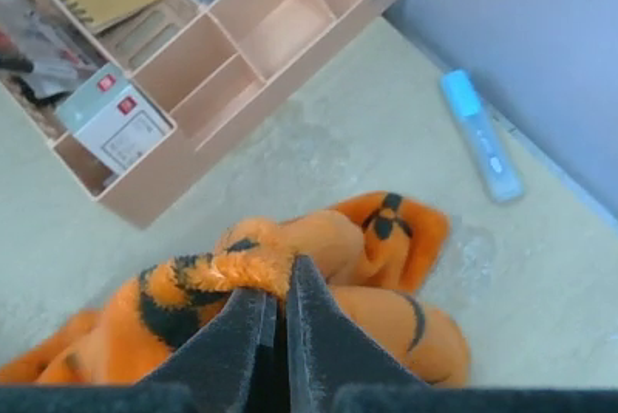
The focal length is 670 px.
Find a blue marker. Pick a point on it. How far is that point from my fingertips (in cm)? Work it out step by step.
Where the fingertips would meet: pixel (282, 270), depth: about 15.0 cm
Blue marker: pixel (461, 93), depth: about 54.3 cm
Ahead = object depth - fingertip depth = 54.3 - 15.0 = 39.3 cm
Right of the fingertips: about 14.1 cm
Down from the fingertips: about -10.3 cm
Distance = sqrt(ahead^2 + right^2 + down^2) = sqrt(39.3^2 + 14.1^2 + (-10.3)^2) = 43.0 cm
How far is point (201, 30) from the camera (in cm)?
53.2
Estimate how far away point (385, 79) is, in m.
0.584
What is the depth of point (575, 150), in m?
0.547
